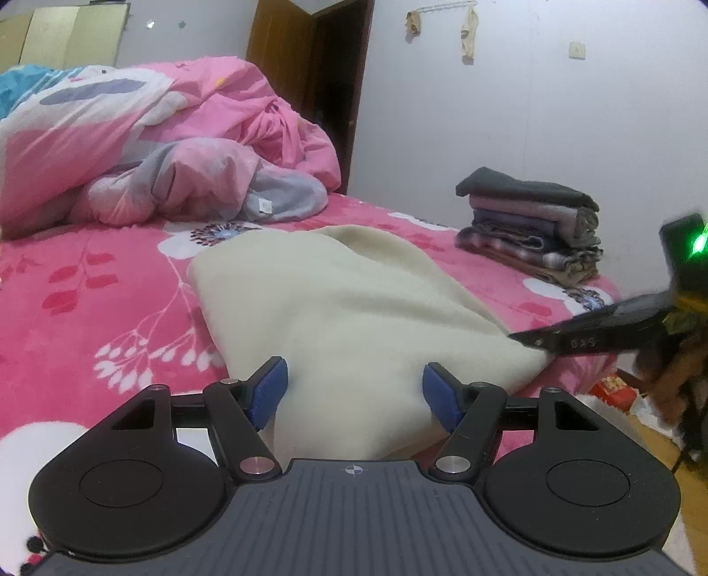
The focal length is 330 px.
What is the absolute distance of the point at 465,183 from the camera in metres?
0.58

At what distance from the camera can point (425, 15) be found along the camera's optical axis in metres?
1.45

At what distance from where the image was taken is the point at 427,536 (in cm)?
4.3

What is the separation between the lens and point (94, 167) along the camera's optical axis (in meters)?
0.45

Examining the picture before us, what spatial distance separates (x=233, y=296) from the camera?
0.20 meters

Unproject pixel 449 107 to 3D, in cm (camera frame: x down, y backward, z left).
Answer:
(-97.8, -152.5, -50.3)

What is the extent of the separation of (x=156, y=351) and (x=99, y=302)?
5.09 inches

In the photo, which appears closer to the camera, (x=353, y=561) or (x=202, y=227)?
(x=353, y=561)

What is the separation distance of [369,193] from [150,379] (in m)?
2.03

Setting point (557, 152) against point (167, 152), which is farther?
point (557, 152)

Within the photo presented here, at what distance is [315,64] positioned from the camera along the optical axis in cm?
236.2

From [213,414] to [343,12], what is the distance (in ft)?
9.59

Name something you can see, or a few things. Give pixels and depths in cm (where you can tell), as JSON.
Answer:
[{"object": "cream fleece garment", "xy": [354, 309], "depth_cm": 19.3}, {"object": "pink floral bed", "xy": [89, 309], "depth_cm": 25.4}, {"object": "rumpled pink quilt", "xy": [155, 145]}]

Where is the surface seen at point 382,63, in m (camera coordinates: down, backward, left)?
(-1.481, -1.780, -0.182)

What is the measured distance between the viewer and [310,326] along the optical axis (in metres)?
0.18

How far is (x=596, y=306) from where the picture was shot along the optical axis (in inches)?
16.91

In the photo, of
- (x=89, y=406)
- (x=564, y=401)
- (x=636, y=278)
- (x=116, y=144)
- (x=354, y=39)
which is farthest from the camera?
(x=354, y=39)

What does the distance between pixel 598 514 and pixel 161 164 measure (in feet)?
2.09
